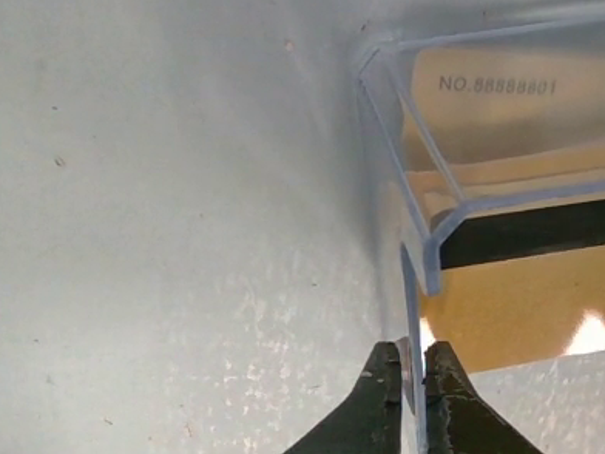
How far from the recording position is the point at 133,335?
162 mm

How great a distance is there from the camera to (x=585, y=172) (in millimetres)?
140

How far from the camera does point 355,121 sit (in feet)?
0.452

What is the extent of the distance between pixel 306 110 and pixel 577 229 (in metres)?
0.065

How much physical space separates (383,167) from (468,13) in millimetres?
35

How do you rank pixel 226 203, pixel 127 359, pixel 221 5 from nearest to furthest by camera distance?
1. pixel 221 5
2. pixel 226 203
3. pixel 127 359

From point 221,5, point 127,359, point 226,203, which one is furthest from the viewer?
point 127,359

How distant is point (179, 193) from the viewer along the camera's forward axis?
0.143 metres

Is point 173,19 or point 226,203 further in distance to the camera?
point 226,203

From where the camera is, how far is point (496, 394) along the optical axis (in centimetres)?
18.8

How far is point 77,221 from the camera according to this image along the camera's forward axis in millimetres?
145

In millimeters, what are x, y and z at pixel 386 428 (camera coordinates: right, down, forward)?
(12, 29, 93)

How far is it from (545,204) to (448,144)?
1.02 inches

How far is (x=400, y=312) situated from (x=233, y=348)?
0.042m

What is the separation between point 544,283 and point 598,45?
0.054 metres

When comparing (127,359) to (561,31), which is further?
(127,359)

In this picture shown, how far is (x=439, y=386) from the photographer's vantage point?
0.109m

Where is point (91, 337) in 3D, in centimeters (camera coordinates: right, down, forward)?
(-4.7, 2.5, 16.1)

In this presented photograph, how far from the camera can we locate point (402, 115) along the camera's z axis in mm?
134

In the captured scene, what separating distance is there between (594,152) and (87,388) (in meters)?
0.132

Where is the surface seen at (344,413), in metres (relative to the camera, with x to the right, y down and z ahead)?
(0.007, 0.028, 0.100)

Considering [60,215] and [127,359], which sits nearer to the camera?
[60,215]

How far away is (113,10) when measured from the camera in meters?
0.124
